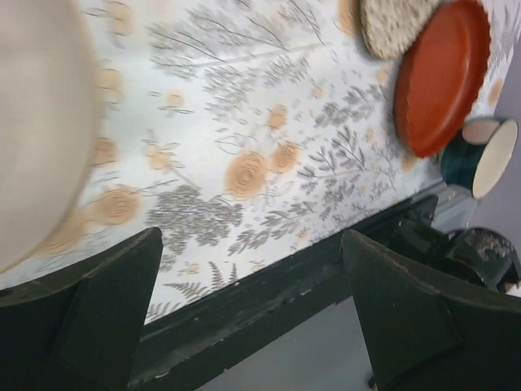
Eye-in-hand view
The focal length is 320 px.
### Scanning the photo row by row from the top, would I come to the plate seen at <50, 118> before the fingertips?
Yes.

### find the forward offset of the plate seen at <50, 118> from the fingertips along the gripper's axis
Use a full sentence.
Ignoring sideways offset, the plate seen at <50, 118> is ahead of the fingertips along the gripper's pointing direction by 64 millimeters.

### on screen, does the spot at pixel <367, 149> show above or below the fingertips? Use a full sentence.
In the photo, the spot at pixel <367, 149> is above the fingertips.

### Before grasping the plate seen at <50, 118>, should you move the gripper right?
No

